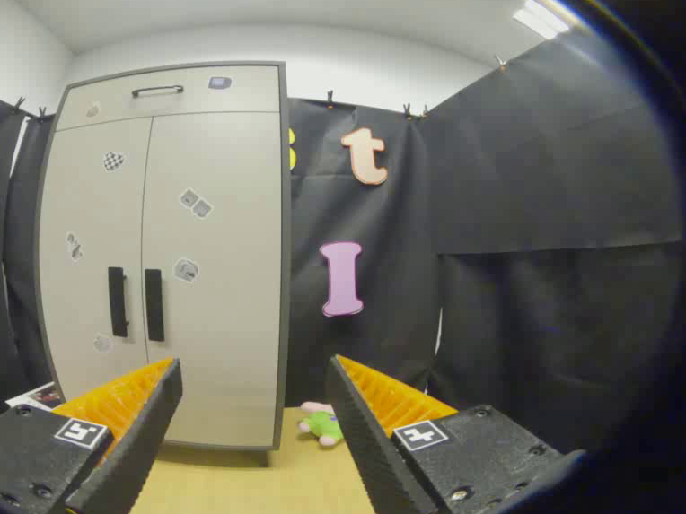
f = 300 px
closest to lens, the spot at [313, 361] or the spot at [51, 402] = the spot at [51, 402]
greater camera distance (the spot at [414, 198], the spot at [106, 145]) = the spot at [414, 198]
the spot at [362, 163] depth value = 117.6 cm
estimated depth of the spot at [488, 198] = 98.9 cm
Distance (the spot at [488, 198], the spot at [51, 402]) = 163.9 cm
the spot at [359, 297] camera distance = 115.4 cm
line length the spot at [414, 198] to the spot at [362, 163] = 28.4 cm
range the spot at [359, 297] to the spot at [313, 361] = 34.6 cm
